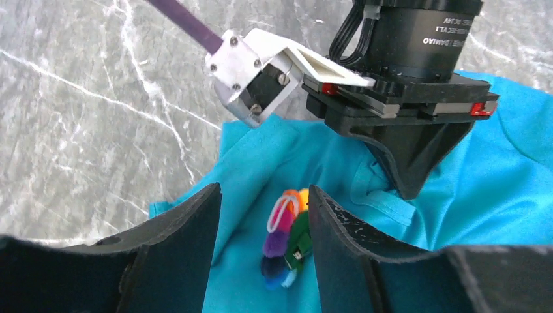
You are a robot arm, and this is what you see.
1. How far is the brooch @ column 287, row 238 from me, looking through this camera?
about 18.1 centimetres
2. Estimate the camera's range to the spot at pixel column 353, row 128.
about 15.5 centimetres
3. Estimate the distance from the camera to the spot at pixel column 395, row 122.
about 15.9 centimetres
4. Nearer to camera: the spot at pixel column 465, row 82, or the spot at pixel column 215, row 173?
the spot at pixel column 465, row 82
5. From where this photo was taken, how far away is the spot at pixel column 250, row 240?
about 23.1 centimetres
6. Please report the distance between the lens and the spot at pixel column 518, row 186.
about 20.3 centimetres
